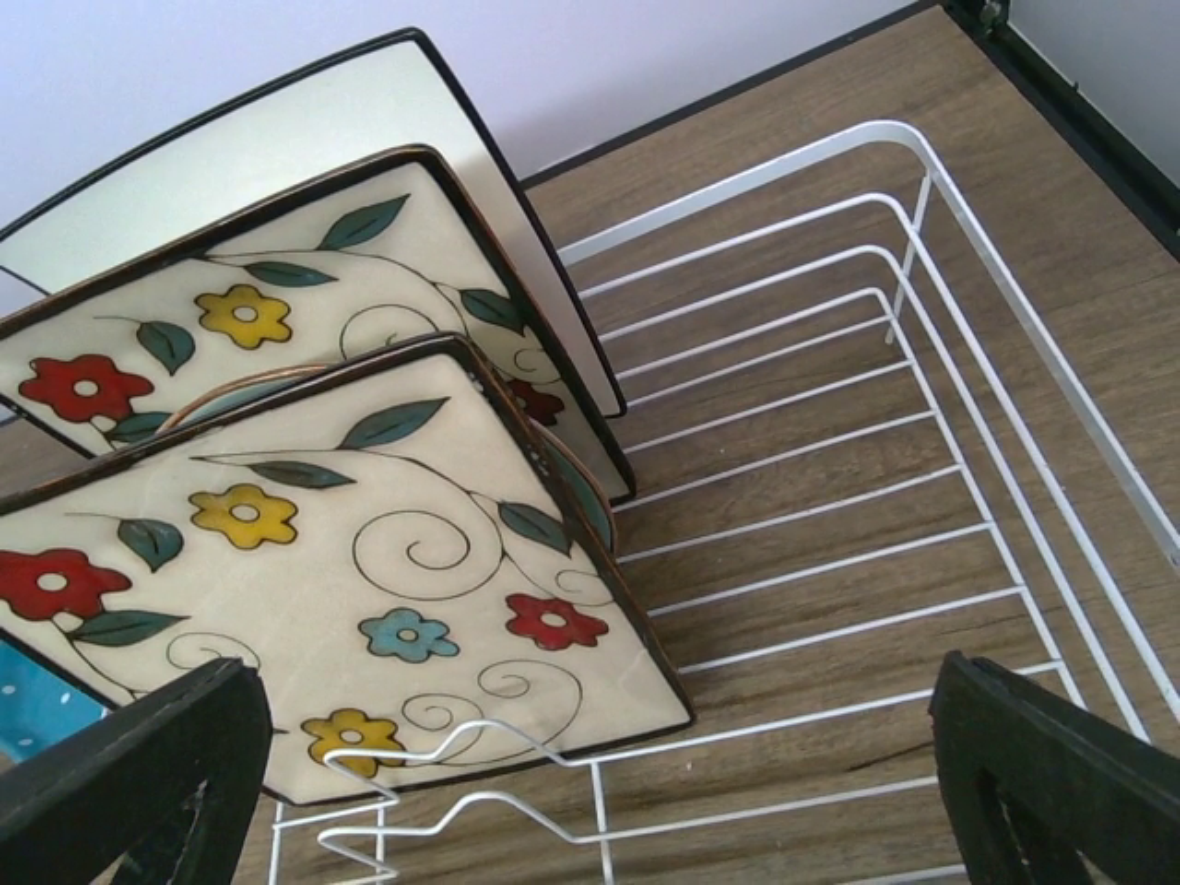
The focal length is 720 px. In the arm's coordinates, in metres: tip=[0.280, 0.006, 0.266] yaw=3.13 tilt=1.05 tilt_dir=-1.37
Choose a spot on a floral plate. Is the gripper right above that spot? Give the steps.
Floral plate: pixel (365, 533)
Where the gripper would land: (807, 839)
Gap right in the picture ≈ -0.111 m
Gap up in the picture ≈ 0.079 m
Picture right, in the arm's axes = (cos(yaw), sin(yaw)) = (cos(3.13), sin(3.13)) = (-1.000, 0.012)
Picture up, in the arm's axes = (-sin(yaw), cos(yaw)) = (-0.012, -1.000)
Move = gap right · picture right + gap up · picture up = -0.111 · (-1.000, 0.012) + 0.079 · (-0.012, -1.000) = (0.110, -0.080) m
Target = tip + move = (0.280, 0.006) + (0.110, -0.080) = (0.390, -0.074) m
Distance to move = √(0.110² + (-0.080)²) = 0.136 m
Lined up (within 0.02 m)? 0.136 ≥ 0.02, so no
